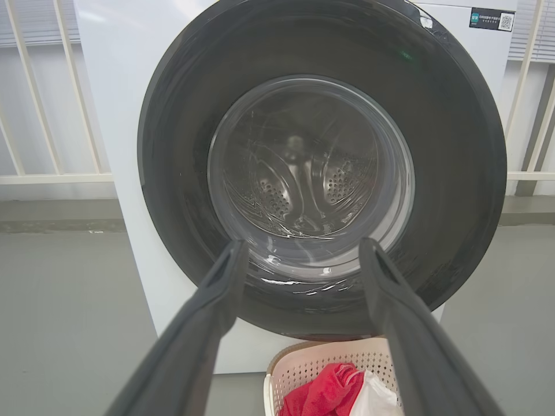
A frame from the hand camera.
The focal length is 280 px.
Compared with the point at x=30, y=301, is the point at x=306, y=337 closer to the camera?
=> Yes.
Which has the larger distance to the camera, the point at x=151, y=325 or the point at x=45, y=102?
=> The point at x=45, y=102.
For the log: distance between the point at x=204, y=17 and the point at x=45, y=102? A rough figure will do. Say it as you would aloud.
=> One hundred thirteen centimetres.
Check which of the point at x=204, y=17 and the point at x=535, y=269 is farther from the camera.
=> The point at x=535, y=269.
